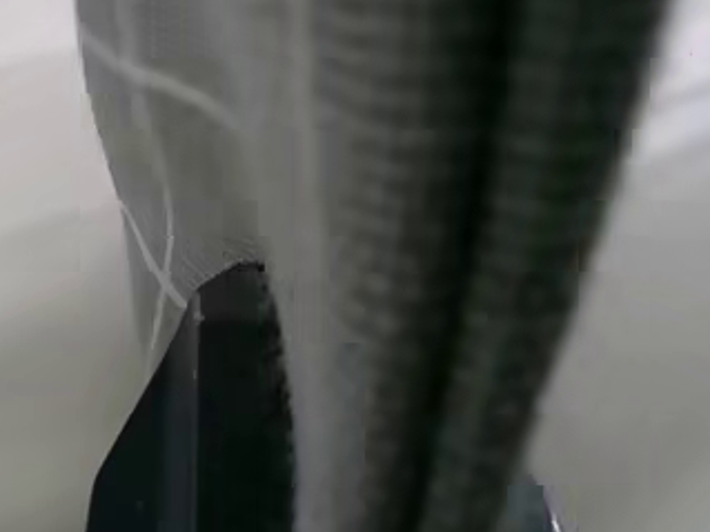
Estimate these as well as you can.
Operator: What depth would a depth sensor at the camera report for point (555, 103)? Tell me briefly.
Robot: Point (555, 103) sits about 2.1 inches away.
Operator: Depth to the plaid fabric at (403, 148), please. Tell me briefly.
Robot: I'd say 2.2 inches.
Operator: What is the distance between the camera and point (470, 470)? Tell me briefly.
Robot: Estimated at 2.5 inches.
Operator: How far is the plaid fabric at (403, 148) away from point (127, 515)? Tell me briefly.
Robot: Straight line: 1.3 inches.
